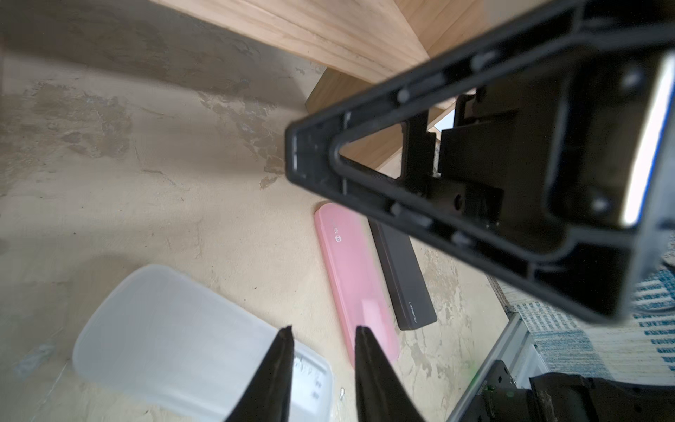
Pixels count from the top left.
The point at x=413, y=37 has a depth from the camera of 10.9 inches.
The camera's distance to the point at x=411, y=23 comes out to 11.4 inches.
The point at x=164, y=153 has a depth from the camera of 10.8 inches.
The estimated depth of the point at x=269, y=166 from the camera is 13.9 inches.
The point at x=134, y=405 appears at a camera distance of 7.0 inches.
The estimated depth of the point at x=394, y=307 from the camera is 14.5 inches.
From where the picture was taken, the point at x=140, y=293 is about 8.2 inches away.
